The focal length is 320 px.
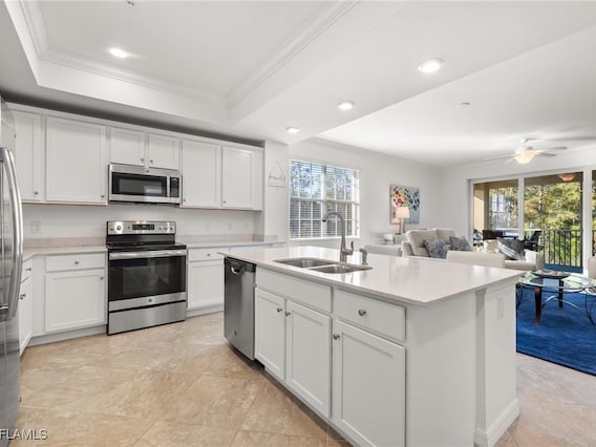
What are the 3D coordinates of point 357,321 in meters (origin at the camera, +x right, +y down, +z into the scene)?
(0.28, 0.46, 1.49)

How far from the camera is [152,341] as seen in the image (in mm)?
3074

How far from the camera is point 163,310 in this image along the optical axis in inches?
139

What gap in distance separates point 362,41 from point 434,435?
87.6 inches

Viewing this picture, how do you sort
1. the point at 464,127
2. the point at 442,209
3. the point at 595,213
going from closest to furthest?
the point at 464,127 < the point at 595,213 < the point at 442,209

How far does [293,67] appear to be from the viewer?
2648mm

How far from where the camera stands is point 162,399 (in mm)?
2097

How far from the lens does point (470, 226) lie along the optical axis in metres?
7.43

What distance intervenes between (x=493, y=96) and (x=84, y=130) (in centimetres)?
440

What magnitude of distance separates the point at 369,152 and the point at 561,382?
4.93 meters

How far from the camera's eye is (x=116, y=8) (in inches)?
88.2

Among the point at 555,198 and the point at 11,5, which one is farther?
the point at 555,198

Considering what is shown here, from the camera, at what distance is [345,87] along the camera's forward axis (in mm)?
2729

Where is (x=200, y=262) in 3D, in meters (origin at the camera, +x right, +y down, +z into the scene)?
(-1.15, 0.47, 3.83)

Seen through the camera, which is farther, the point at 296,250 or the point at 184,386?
the point at 296,250

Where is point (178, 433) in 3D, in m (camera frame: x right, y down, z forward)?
(-0.65, 1.15, 1.76)

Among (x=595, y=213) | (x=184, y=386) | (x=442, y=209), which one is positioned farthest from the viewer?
(x=442, y=209)

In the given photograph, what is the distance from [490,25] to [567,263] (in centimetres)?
654

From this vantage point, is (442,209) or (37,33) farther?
(442,209)

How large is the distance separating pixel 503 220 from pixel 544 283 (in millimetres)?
4173

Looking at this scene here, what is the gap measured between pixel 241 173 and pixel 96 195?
1.71m

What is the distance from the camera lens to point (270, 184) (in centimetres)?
461

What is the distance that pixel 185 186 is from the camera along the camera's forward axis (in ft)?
12.9
